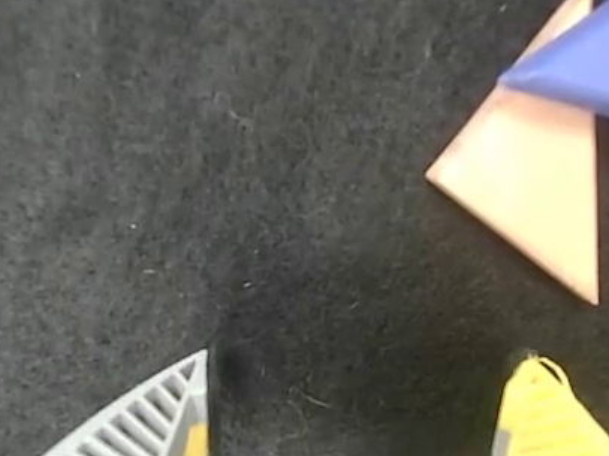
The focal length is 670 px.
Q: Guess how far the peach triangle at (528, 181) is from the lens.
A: Roughly 11.6 centimeters
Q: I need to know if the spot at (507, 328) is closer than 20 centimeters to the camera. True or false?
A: True
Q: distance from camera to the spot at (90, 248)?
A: Roughly 12.1 centimeters
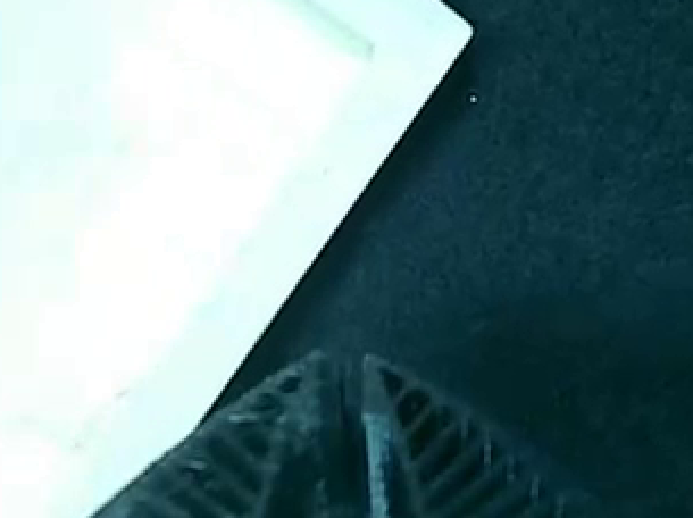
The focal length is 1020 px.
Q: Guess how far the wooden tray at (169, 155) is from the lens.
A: Roughly 16.0 centimeters
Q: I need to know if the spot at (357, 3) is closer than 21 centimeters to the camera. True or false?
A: True
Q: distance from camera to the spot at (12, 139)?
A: Roughly 16.1 centimeters
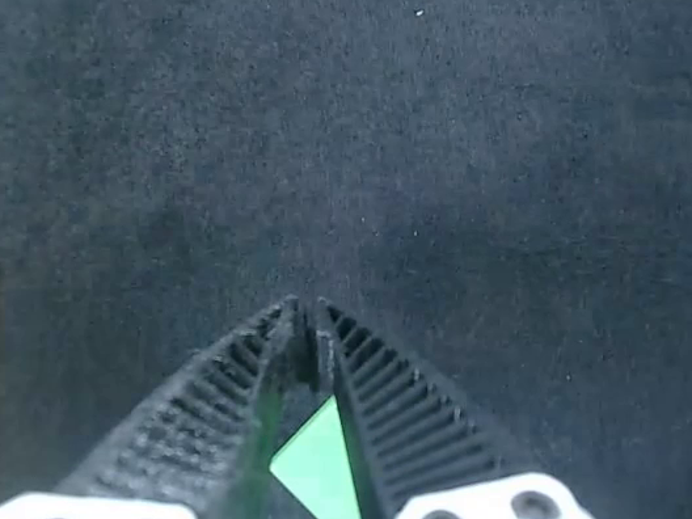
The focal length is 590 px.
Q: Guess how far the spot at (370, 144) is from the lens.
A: Roughly 16.3 centimeters
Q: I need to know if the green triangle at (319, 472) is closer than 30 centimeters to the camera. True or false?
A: True
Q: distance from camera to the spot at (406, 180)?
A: Roughly 16.2 centimeters
